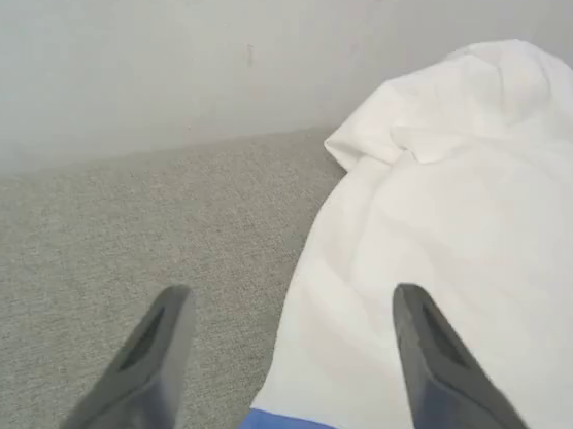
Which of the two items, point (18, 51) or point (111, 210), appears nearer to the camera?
point (111, 210)

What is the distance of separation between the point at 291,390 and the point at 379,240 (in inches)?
3.46

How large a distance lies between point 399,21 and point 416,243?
0.315 m

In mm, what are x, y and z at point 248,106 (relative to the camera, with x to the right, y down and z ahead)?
(-37, -104, 502)

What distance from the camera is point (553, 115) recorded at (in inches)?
13.16

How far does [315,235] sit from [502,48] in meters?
0.208

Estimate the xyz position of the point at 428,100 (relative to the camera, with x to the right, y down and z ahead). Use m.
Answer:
(0.092, -0.074, 0.330)

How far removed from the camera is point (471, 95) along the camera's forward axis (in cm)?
33.5

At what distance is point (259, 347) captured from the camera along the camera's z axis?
22.1 centimetres

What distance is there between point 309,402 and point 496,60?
274 mm

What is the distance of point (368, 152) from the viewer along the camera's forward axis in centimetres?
31.0

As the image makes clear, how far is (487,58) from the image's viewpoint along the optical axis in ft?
1.159

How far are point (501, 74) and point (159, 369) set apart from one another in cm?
33.4

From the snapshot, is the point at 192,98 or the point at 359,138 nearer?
the point at 359,138

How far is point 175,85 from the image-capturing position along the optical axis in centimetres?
46.0

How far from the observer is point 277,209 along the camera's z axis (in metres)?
0.297

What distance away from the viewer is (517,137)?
31.8cm

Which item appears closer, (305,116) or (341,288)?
(341,288)

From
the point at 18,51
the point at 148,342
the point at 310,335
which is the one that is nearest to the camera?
the point at 148,342

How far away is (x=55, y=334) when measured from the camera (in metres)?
0.221

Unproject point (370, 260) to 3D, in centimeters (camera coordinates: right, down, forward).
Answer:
(4.0, 2.3, 24.3)

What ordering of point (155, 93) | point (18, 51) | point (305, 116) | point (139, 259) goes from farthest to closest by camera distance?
point (305, 116), point (155, 93), point (18, 51), point (139, 259)

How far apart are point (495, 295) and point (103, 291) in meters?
0.185
